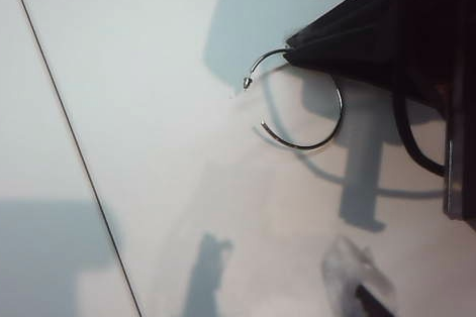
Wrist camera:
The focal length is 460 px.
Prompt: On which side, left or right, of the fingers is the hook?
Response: right

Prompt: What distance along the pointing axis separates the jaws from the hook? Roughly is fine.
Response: 157 millimetres

